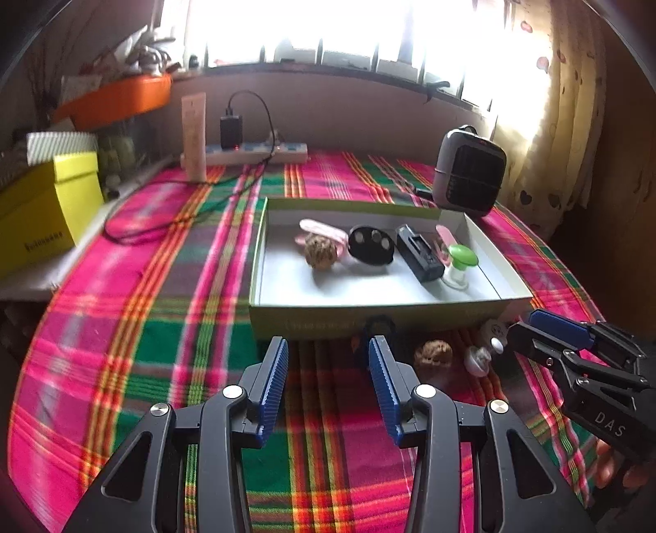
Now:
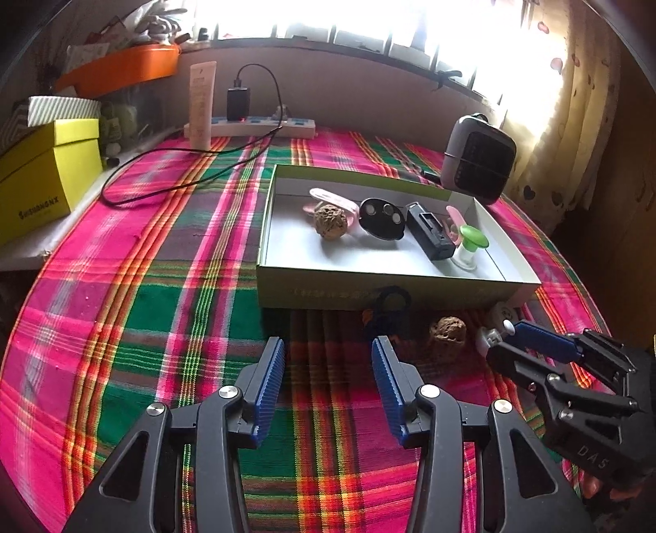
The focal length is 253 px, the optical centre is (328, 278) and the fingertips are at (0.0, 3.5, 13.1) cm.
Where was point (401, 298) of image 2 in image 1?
[386, 326]
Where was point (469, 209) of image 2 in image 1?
[460, 226]
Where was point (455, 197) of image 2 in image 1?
[445, 215]
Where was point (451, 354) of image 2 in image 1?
[436, 377]
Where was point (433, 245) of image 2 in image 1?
[422, 268]
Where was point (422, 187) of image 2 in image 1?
[412, 208]
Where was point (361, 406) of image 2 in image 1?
[350, 428]
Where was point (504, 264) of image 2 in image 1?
[497, 279]
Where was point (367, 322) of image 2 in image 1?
[355, 349]
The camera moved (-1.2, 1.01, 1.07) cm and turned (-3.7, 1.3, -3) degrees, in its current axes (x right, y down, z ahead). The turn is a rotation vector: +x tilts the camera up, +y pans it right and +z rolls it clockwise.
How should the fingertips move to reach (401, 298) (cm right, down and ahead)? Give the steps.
In image 1: (386, 326)
Lens distortion: small
With the camera's turn undone = (386, 326) rotated by (3.7, -1.3, 3) degrees = (377, 312)
Parallax in x = 377 - 401 = -24 px
Pixels from centre = 377 - 328 = 49 px
Depth = (focal length * move right - pixels from centre * move ahead) / parallax = (253 * (-1.2) - 49 * 1.07) / (-24) = (-303.6 - 52.43) / (-24) = -356.03 / (-24) = 14.8 cm
Right of the camera = (x - centre x) * depth / focal length = (401 - 328) * 14.8 / 253 = 4.3 cm
Down from the camera = (y - centre y) * depth / focal length = (298 - 278) * 14.8 / 253 = 1.2 cm
Offset = (right, down, depth) - fingertips = (4.3, 1.2, 14.8) - (0.0, 3.5, 13.1) = (4.3, -2.3, 1.7) cm
Would closing now pinch that exact spot? no
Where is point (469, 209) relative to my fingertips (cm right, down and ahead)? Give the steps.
In image 1: (460, 226)
Lens distortion: too large to triangulate
Estimated depth: about 27.6 cm
Right of the camera: about 17.9 cm
Down from the camera: about -8.8 cm
Offset = (right, down, depth) - fingertips = (17.9, -8.8, 27.6) - (0.0, 3.5, 13.1) = (17.9, -12.3, 14.5) cm
Would closing now pinch that exact spot? no
